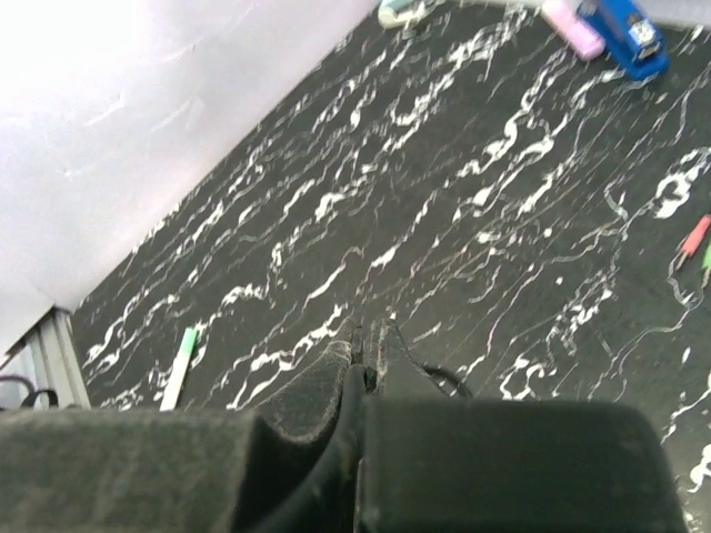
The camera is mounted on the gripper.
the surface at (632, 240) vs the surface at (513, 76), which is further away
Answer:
The surface at (513, 76) is further.
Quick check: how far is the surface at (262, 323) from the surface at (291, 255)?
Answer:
They're about 3.3 inches apart.
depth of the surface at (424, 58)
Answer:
Looks like 24.5 inches.
